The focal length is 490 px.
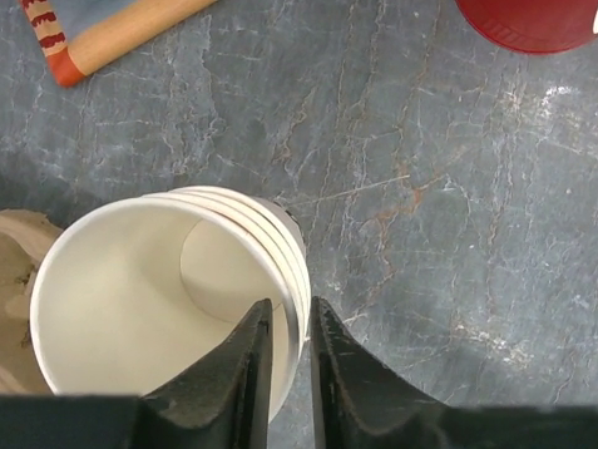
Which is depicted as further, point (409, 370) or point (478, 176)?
point (409, 370)

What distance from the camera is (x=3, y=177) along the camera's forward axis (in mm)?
325

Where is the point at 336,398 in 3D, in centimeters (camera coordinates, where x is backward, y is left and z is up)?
(-7.6, -0.6, -2.7)

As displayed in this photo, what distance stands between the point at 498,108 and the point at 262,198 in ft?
0.48

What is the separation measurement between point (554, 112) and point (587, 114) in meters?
0.02

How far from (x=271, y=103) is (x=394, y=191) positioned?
9.1 cm

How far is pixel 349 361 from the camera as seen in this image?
93mm

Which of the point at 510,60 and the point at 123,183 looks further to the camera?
the point at 123,183

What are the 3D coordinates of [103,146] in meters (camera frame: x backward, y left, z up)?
(-0.315, 0.125, 0.050)

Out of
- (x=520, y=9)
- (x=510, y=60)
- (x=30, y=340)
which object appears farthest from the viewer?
(x=30, y=340)

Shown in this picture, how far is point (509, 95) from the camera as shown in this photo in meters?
0.28

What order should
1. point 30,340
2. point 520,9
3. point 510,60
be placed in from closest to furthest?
point 520,9
point 510,60
point 30,340

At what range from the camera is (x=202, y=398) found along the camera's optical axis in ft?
0.25

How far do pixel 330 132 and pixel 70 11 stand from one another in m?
0.17

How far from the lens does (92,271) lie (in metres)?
0.18

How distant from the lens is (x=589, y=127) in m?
0.28

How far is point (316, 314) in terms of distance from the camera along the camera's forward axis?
0.415 feet

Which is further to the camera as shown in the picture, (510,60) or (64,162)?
(64,162)

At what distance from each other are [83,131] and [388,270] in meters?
0.21

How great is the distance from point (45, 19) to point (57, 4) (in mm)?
11

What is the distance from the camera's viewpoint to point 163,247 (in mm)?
226

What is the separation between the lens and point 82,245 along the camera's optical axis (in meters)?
0.16

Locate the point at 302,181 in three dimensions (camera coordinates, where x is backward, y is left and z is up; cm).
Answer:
(-30.4, -0.2, 2.6)
